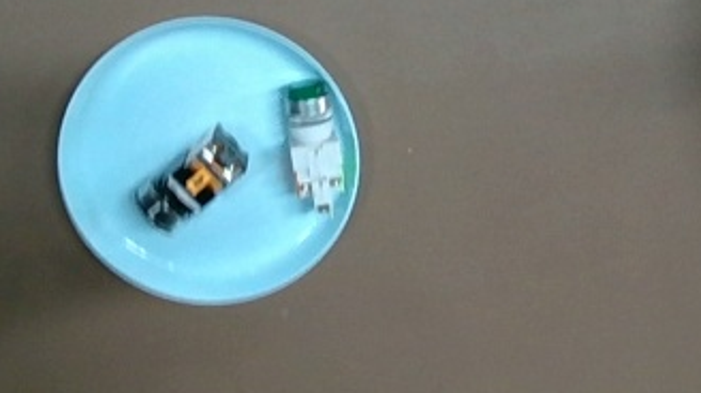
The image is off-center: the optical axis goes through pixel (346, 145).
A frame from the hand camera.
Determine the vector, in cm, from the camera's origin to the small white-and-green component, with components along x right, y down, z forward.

(-2.0, -0.5, 49.9)

